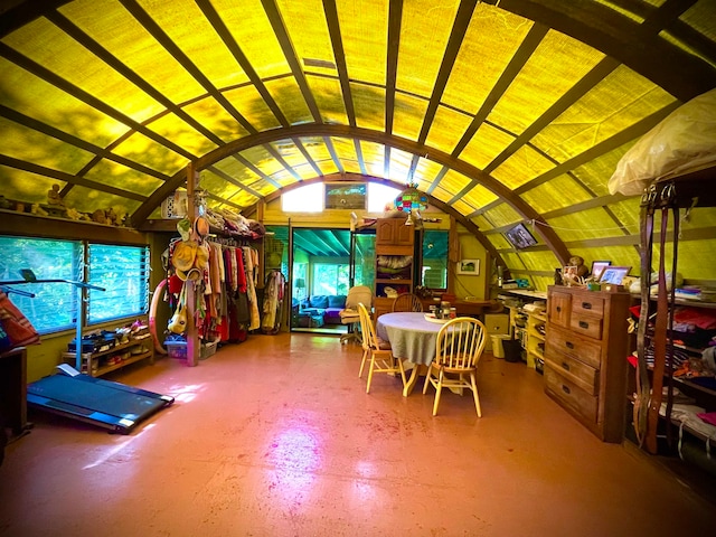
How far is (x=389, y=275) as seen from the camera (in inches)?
219

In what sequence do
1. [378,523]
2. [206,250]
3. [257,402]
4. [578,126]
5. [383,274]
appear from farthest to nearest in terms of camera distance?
[383,274], [206,250], [257,402], [578,126], [378,523]

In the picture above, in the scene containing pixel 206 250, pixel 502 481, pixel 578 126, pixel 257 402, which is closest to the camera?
pixel 502 481

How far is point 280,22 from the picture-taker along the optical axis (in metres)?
2.41

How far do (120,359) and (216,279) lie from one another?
1414mm

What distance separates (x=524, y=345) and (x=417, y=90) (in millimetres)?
3867

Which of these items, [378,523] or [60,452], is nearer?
[378,523]

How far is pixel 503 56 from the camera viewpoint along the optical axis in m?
2.13

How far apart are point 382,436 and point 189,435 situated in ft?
4.87

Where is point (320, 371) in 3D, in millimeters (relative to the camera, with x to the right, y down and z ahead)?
(-476, 1314, 3932)

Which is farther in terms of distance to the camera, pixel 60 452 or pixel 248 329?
pixel 248 329

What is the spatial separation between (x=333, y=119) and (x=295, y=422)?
143 inches

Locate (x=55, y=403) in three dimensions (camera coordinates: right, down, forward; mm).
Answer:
(-2471, 1101, 2527)

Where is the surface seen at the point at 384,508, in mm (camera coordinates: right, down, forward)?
(145, 1326, 1711)

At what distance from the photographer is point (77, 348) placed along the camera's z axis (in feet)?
10.3

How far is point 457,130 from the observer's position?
133 inches

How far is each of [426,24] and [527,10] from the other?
2.18 ft

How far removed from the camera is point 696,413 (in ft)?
6.52

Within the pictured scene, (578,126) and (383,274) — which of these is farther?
(383,274)

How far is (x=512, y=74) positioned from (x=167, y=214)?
4517 millimetres

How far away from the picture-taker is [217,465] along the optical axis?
2027 millimetres

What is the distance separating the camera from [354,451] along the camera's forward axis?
7.32ft

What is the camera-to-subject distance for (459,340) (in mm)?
2840
